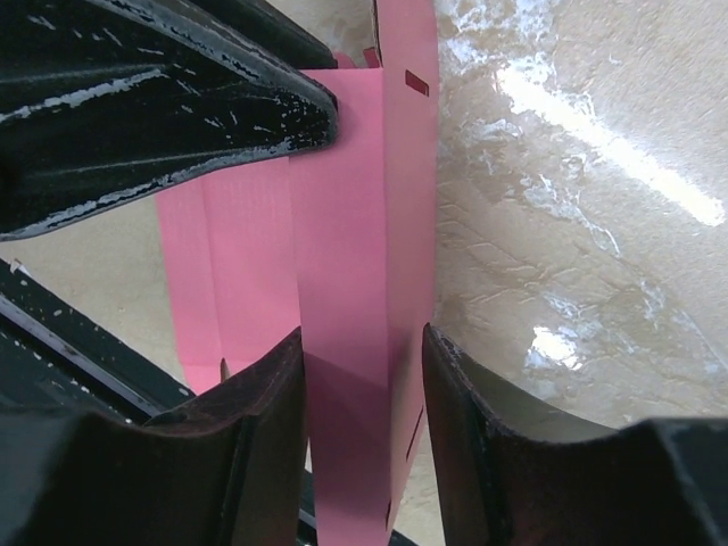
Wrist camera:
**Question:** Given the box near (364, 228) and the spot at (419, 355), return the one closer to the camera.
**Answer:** box near (364, 228)

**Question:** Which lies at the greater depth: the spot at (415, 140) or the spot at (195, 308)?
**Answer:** spot at (195, 308)

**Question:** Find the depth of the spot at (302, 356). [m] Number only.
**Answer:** 0.118

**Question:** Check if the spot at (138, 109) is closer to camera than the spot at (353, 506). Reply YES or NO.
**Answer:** YES

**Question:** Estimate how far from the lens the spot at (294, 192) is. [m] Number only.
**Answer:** 0.111

